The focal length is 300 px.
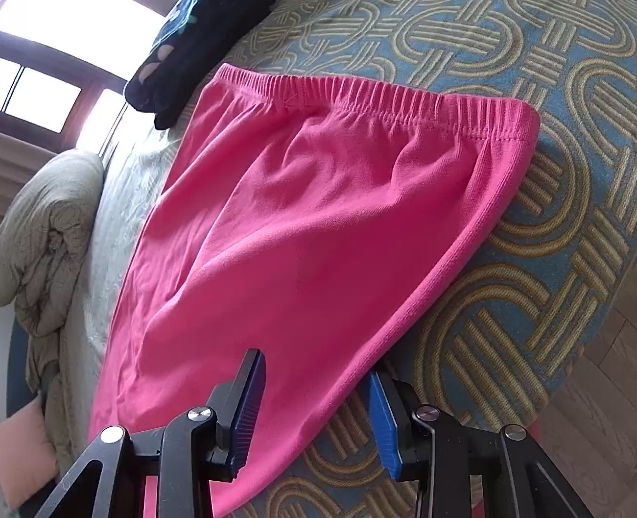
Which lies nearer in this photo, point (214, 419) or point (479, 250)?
point (214, 419)

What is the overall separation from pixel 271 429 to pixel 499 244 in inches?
5.22

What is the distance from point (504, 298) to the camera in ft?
0.30

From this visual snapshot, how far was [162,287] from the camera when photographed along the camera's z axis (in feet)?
0.85

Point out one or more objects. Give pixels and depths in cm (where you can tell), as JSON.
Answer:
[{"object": "bright window", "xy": [48, 33]}, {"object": "elastic waistband", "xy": [380, 101], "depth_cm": 12.3}, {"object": "folded dark blue garment", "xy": [199, 33], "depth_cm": 30.5}]

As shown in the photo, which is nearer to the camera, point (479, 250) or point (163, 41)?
point (479, 250)

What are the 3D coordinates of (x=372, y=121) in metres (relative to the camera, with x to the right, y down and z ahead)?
(0.024, -0.062, 0.125)

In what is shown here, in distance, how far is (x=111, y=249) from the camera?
0.48 metres

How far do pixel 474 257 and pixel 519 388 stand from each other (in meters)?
0.05

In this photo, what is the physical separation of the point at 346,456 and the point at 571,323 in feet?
0.35

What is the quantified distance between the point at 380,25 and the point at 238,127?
13.0 cm

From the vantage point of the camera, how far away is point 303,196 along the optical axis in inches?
5.91

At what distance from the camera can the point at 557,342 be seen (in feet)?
0.25

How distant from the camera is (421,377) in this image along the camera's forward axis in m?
0.10

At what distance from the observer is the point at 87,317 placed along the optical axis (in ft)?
1.78

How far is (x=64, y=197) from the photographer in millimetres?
658

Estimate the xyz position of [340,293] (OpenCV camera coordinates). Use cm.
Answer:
(0.9, 1.4, 11.9)

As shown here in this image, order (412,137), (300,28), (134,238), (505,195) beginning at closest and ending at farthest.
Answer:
(505,195) → (412,137) → (300,28) → (134,238)
